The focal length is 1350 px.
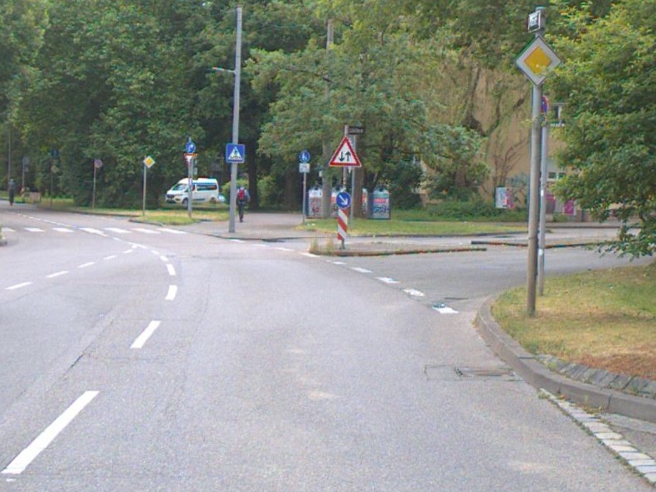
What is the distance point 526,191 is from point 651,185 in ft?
202

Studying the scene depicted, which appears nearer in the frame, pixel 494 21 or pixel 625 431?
pixel 625 431

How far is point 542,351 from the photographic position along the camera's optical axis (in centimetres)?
1227

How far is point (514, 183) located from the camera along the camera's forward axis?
248 feet

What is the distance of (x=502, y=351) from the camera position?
1335 cm

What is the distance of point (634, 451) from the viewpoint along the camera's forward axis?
27.0 ft

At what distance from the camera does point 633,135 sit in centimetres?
1422

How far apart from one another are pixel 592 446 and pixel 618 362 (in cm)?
239

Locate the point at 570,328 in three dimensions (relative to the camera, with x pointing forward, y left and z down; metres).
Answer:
(14.01, -2.51, 0.82)

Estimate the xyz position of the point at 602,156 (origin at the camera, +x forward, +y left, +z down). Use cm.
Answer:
(1485, -303, -95)

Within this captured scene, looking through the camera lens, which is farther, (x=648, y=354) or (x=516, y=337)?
(x=516, y=337)

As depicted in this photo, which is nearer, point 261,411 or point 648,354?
point 261,411

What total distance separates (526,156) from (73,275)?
53.8 metres

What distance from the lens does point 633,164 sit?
47.0 ft

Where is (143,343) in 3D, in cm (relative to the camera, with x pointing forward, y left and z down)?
(1381, 188, 94)

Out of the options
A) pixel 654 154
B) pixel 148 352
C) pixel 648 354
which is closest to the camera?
pixel 648 354

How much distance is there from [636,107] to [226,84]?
64366 millimetres

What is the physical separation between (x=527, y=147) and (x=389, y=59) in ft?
80.8

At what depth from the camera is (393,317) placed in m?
17.1

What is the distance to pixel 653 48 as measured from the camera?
14.1 m

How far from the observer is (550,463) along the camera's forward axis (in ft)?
26.0

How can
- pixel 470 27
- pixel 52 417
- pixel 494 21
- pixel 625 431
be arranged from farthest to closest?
pixel 494 21 > pixel 470 27 > pixel 52 417 > pixel 625 431

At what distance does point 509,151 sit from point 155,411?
67.3 metres
